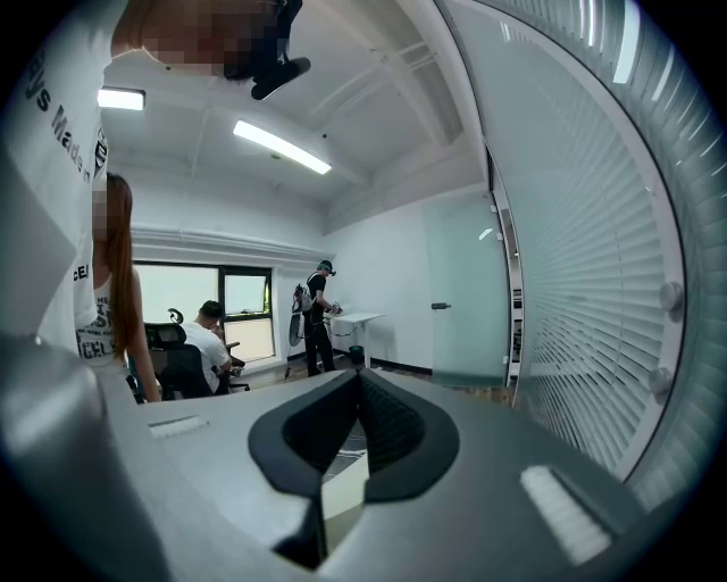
Pixel <393, 315> sits eight feet from the camera.
Seen from the camera, pixel <460, 208> lies at a depth of six feet.
The scene depth at pixel <448, 177> is six feet.
Relative to the camera, pixel <415, 160> sits at a depth of seven feet.
In this image, the depth of pixel <361, 306> is roughly nine feet.
